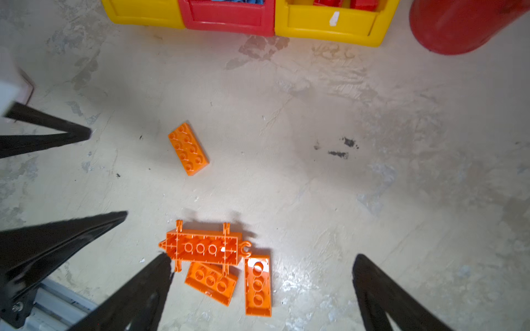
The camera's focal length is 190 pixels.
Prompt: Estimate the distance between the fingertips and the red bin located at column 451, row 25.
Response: 28.1 cm

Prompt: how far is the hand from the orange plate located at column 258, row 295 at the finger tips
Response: 16.4 cm

